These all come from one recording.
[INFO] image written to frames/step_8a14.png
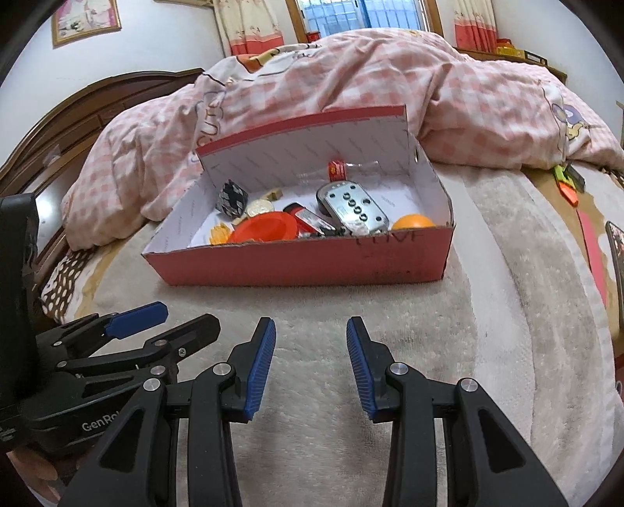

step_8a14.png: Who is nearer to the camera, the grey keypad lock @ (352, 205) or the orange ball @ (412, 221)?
The orange ball

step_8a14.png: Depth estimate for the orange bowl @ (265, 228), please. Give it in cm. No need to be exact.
About 22 cm

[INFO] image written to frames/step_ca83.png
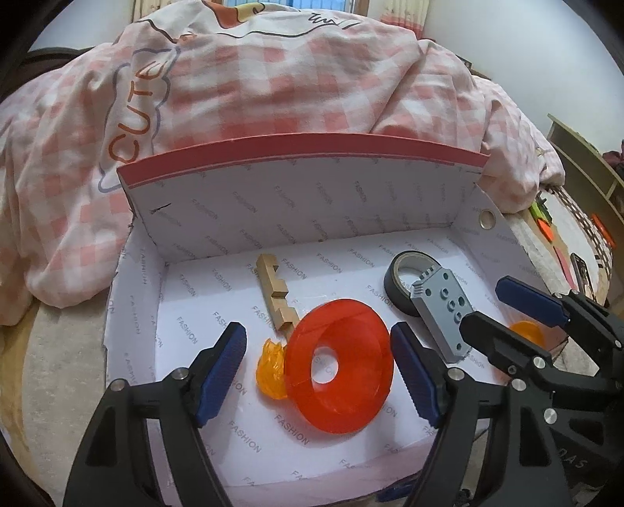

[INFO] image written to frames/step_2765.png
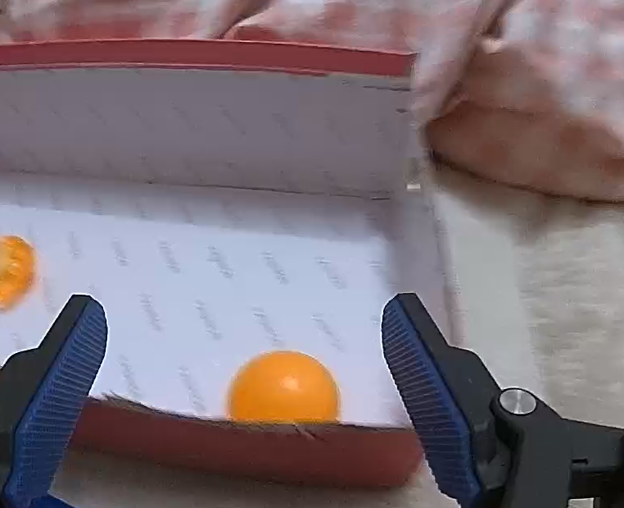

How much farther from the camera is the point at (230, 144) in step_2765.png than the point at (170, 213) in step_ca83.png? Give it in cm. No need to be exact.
13 cm

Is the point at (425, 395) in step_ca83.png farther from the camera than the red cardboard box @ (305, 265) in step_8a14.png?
No

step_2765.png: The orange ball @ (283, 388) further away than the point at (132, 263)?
No

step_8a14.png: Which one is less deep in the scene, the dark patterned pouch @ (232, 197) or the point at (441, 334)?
The point at (441, 334)

